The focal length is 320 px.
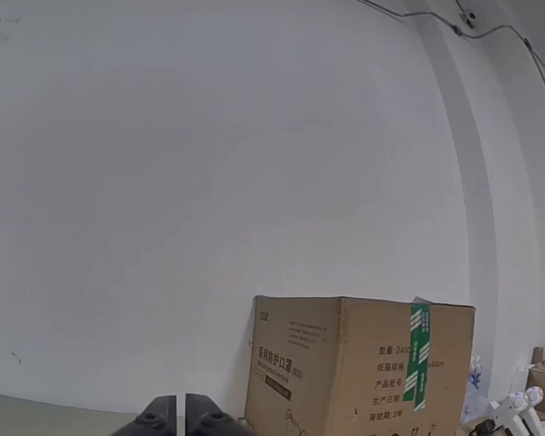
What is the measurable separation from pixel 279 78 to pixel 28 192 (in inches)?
51.38

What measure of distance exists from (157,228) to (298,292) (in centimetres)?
64.4

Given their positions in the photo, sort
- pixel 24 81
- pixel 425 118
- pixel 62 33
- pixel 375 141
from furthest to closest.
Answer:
1. pixel 425 118
2. pixel 375 141
3. pixel 62 33
4. pixel 24 81

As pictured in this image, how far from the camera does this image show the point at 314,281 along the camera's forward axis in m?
1.38

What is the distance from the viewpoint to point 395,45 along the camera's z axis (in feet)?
7.04

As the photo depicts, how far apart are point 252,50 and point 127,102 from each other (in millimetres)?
733

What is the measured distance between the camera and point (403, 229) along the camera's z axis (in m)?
1.67

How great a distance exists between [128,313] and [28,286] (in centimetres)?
41.2

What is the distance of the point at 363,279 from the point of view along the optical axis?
1.50m

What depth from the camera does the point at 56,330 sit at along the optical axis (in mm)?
926

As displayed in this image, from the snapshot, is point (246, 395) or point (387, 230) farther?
point (387, 230)

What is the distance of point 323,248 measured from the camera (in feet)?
4.72

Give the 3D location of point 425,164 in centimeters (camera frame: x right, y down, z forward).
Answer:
(96.6, -34.7, 188.4)

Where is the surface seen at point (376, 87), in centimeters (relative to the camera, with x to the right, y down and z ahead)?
(68.3, -80.7, 188.0)

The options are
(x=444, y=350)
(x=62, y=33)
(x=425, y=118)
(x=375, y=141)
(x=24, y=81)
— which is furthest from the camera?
(x=425, y=118)

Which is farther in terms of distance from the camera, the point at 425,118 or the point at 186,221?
the point at 425,118

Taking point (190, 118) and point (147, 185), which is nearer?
point (147, 185)

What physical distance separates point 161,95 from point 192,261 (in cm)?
76.4

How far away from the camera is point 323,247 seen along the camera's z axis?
1.44 m

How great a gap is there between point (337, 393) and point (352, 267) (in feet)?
2.87

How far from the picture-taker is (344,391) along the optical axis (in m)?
0.66

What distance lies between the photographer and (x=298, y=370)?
2.682 feet

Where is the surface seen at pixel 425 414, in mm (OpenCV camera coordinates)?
(465, 504, 728)
